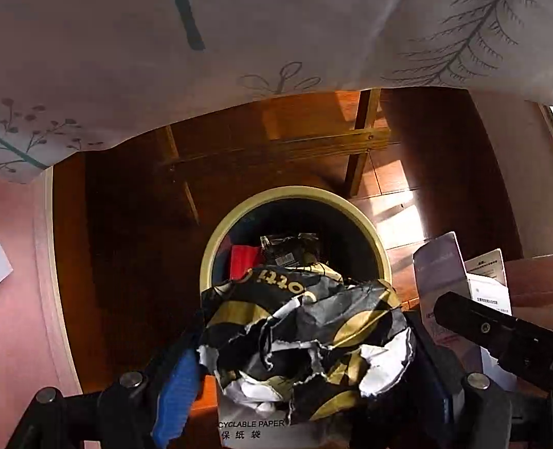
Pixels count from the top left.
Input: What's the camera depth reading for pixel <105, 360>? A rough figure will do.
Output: 0.42 m.
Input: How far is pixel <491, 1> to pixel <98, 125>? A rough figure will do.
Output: 0.17 m.
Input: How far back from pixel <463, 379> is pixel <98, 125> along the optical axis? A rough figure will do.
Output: 0.05 m.
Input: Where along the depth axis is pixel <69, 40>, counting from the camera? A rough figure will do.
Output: 0.07 m.
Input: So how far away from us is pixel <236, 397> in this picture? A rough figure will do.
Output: 0.08 m.
